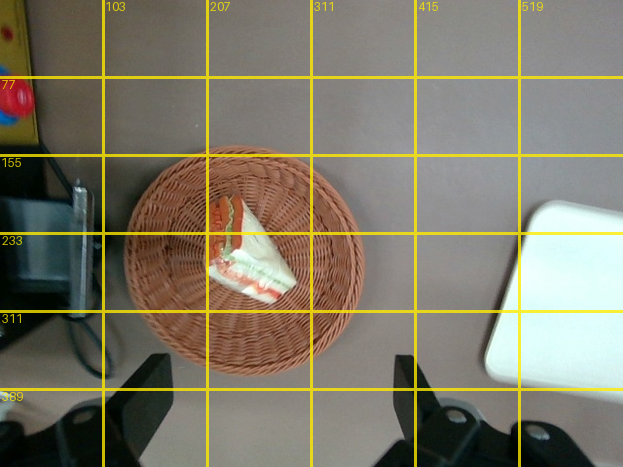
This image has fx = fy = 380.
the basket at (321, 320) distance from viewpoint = 50.4 cm.
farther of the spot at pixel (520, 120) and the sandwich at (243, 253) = The spot at pixel (520, 120).
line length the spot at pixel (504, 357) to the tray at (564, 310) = 10.8 cm.
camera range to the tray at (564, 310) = 54.3 cm.
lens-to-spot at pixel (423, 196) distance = 50.3 cm.
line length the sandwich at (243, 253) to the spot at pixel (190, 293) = 17.5 cm.
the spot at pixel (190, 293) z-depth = 51.4 cm.
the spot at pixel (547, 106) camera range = 47.9 cm.
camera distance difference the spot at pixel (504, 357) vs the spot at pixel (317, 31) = 10.3 cm.
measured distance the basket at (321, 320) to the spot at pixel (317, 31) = 36.3 cm.
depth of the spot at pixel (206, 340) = 51.1 cm.
